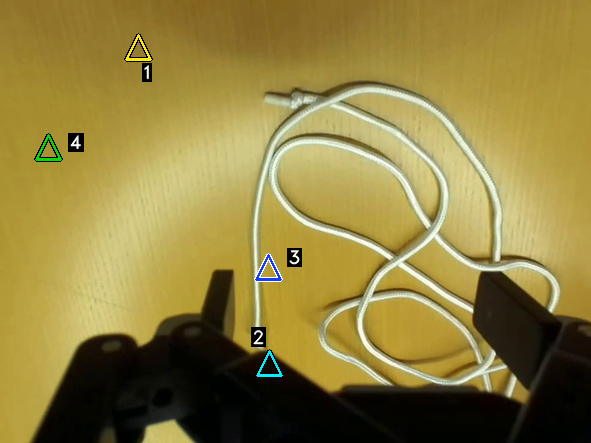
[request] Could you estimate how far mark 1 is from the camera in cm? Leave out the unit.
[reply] 31.6
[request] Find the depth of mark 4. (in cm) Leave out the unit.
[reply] 34.3
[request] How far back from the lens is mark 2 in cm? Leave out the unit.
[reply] 9.5
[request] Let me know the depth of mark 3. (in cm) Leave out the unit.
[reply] 39.8
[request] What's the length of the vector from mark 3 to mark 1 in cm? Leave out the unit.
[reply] 20.4
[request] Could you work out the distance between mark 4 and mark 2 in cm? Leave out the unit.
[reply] 32.3
